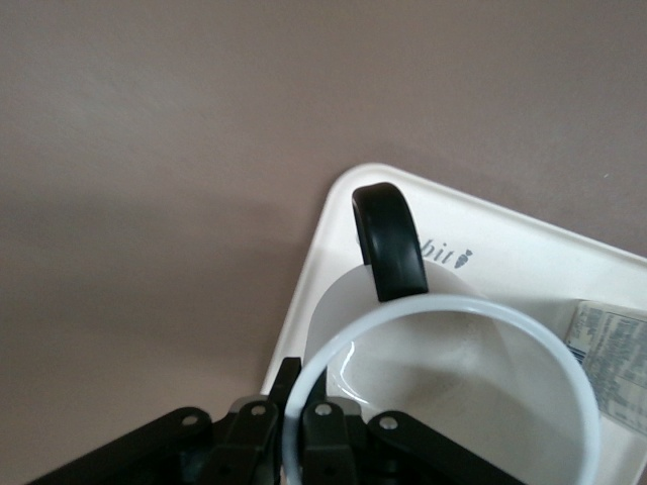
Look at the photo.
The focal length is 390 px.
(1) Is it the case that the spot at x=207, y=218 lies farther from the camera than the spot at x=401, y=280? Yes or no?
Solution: yes
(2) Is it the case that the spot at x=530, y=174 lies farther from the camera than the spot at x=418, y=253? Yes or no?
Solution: yes
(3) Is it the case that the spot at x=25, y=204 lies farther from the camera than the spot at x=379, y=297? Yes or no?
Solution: yes
